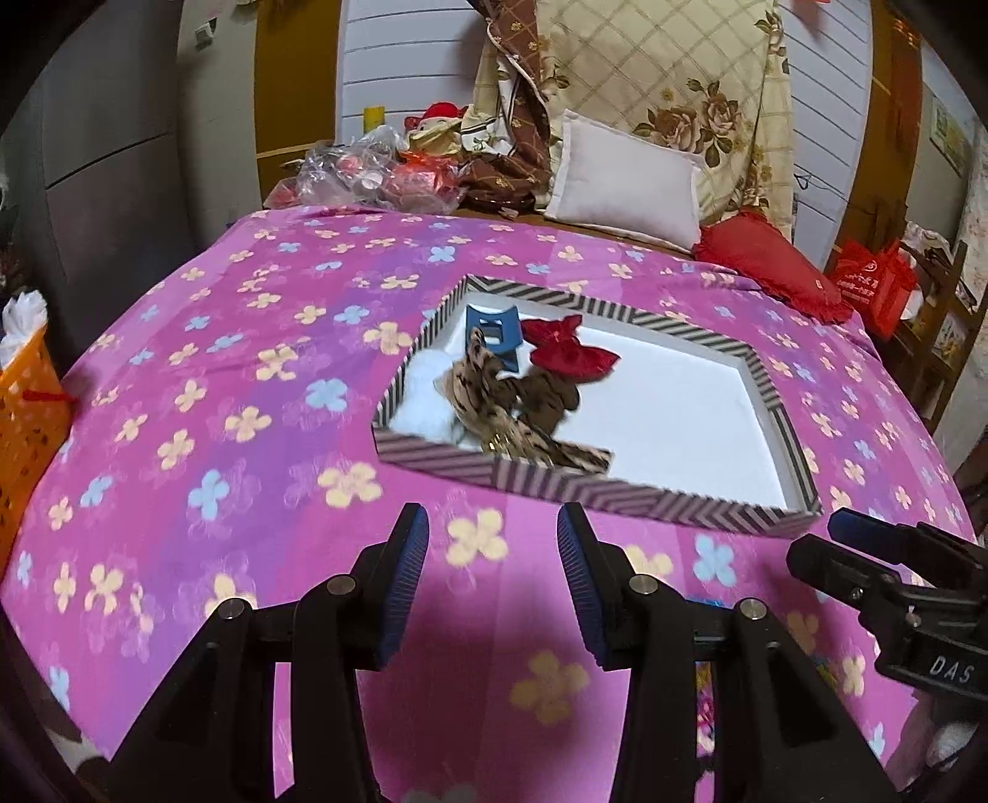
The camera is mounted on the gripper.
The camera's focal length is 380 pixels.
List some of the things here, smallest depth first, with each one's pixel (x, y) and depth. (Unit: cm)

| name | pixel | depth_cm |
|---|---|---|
| striped shallow box | [521, 477] | 21.9 |
| leopard print scrunchie | [471, 387] | 23.5 |
| red fabric bow | [558, 350] | 30.9 |
| blue plastic object | [501, 332] | 32.5 |
| red pillow | [746, 243] | 66.3 |
| clear plastic bag | [375, 170] | 74.3 |
| white pillow | [607, 179] | 77.1 |
| yellow cylinder | [373, 117] | 81.2 |

